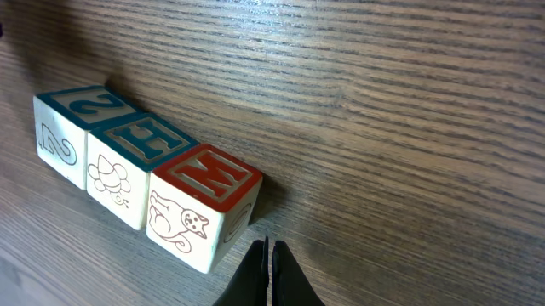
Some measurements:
**Question:** Find out if the point at (97, 137) is farther than 200 millimetres from the camera
**Answer:** no

**Question:** If you stretched a string from the point at (97, 137) straight to the point at (264, 78), how long would it be (mm)? No need to be exact. Number only.
**Answer:** 62

**Question:** How far into the scene is the point at (433, 93), counting from the camera (mm)? No need to be exact. Number only.
**Answer:** 74

**Question:** Give me the direct distance from the point at (396, 199) to the point at (368, 30). (in mm) No need to be exact. Number only.
**Answer:** 53

**Question:** Please tell me the depth of the point at (371, 235) as seen from the camera. (in mm) No need to be exact. Number only.
**Answer:** 97

